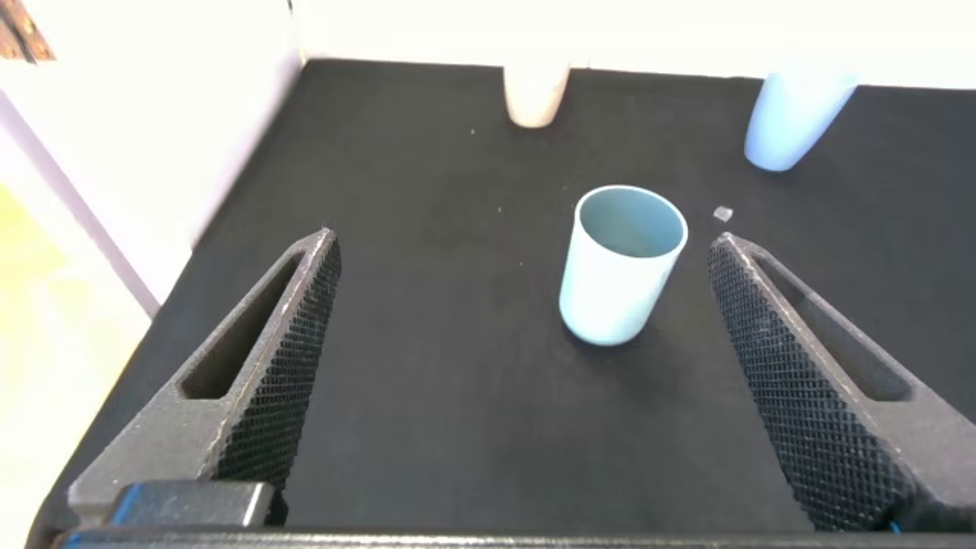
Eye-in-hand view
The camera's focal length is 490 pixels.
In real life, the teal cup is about 4.4 inches long.
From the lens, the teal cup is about 11.6 inches away.
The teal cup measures 2.6 inches across.
